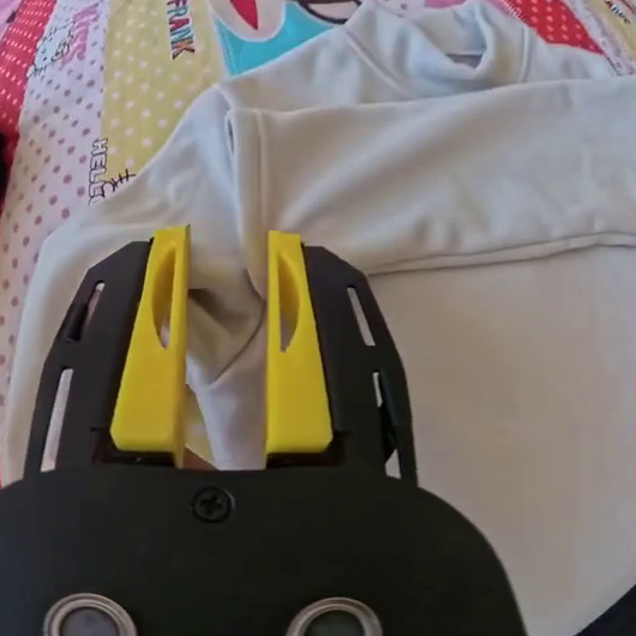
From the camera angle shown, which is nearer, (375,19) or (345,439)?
(345,439)

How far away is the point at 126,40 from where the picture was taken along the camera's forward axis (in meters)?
0.226

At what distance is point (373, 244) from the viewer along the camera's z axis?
0.202 m

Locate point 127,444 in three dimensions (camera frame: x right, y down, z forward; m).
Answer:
(-0.037, 0.028, 0.061)

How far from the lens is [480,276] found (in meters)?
0.222

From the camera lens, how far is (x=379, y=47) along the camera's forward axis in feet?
0.711

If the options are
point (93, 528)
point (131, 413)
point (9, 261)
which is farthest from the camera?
point (9, 261)

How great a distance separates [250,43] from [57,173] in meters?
0.214

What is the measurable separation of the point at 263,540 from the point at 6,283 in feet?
0.953

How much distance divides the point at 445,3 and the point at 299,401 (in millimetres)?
425

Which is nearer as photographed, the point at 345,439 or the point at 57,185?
the point at 345,439

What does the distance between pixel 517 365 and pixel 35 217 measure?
383 mm

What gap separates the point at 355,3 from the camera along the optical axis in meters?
0.250

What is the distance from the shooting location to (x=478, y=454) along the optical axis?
0.204 m

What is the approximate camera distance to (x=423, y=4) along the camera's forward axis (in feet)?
0.846

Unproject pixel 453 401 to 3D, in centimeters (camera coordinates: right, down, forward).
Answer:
(8.4, 5.3, 20.6)

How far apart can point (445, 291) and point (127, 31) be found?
1.278 feet

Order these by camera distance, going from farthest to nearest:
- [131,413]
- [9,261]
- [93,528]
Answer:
1. [9,261]
2. [131,413]
3. [93,528]

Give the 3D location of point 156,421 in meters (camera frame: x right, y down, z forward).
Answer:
(-0.032, 0.023, 0.065)

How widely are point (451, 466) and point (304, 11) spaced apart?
394mm

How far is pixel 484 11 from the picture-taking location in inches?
8.74

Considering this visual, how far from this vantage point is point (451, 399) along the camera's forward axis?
206mm

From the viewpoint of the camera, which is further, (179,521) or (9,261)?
(9,261)
